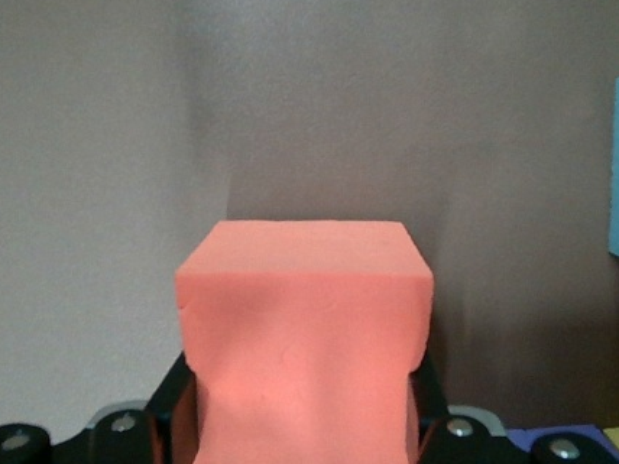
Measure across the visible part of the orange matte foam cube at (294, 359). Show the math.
True span ≈ 5.6 cm
Edge pixels: (188, 359), (420, 359)
Span in pixels = 420 − 188 = 232 px
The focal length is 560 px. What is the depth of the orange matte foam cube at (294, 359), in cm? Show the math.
Depth = focal length × true span / span in pixels = 560 × 5.6 / 232 = 13.5 cm
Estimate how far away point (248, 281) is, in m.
0.130
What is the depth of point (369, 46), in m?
0.190
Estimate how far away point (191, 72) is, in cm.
19.1
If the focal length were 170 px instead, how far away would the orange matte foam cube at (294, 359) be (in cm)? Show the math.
Depth = focal length × true span / span in pixels = 170 × 5.6 / 232 = 4.1 cm
